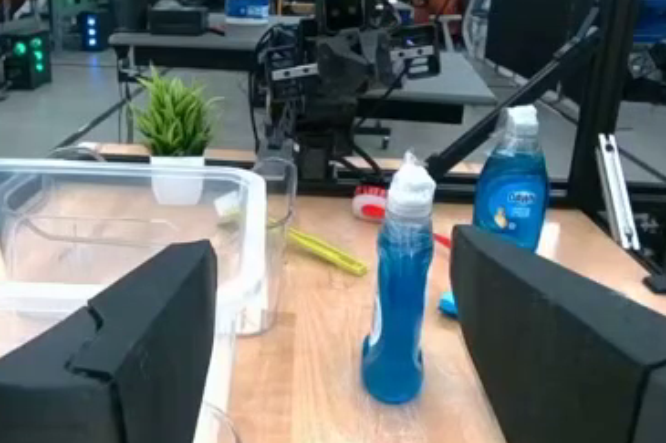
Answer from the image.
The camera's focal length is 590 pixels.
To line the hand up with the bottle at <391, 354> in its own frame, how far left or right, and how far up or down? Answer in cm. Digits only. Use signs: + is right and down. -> [7.1, 22.1]
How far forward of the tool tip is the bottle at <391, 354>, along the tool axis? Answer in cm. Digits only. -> 23.9
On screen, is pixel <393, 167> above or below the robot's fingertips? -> above
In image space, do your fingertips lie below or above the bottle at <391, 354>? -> above
